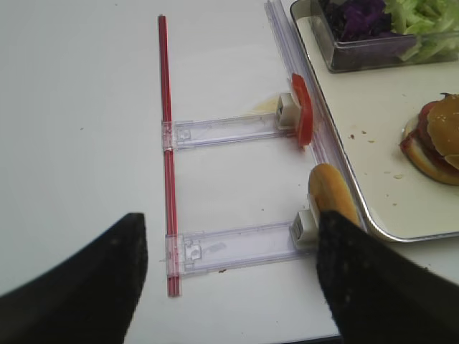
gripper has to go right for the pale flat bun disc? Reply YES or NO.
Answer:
YES
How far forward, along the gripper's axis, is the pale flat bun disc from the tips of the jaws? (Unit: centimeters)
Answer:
12.4 centimeters
